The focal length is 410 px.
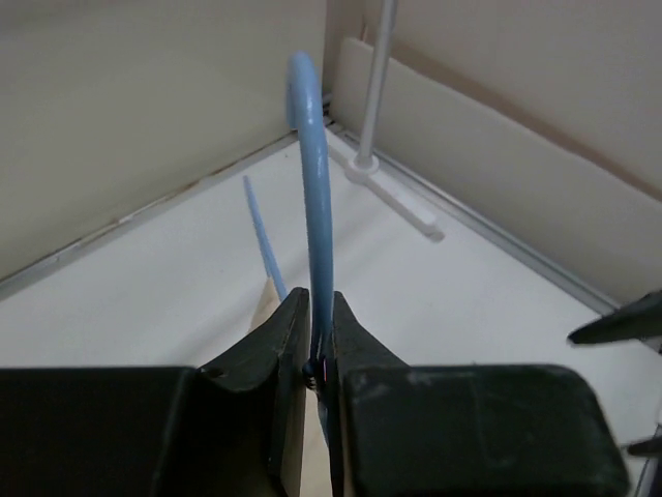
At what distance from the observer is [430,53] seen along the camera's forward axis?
0.72m

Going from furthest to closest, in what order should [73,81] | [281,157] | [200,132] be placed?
[281,157] > [200,132] > [73,81]

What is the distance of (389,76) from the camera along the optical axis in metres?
0.74

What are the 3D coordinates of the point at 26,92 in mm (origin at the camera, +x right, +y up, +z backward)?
(-333, 175, -433)

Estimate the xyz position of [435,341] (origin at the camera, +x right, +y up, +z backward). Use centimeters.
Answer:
(13.7, -11.7, -54.3)

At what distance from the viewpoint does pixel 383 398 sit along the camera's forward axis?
3.2 cm

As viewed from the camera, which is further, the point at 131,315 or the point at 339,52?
the point at 339,52

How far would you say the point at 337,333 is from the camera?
0.10m

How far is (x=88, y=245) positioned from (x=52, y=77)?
0.23 metres

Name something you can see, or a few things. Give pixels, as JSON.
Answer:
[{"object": "hanger", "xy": [313, 155]}]

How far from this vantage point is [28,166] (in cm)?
47.7

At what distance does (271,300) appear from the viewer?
548mm

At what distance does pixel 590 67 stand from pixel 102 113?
66.1cm

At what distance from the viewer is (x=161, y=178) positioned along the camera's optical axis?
0.64 metres

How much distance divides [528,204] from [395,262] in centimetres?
26.1

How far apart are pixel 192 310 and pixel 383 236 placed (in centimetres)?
30.7

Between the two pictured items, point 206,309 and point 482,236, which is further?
point 482,236

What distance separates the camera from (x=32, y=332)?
1.586ft
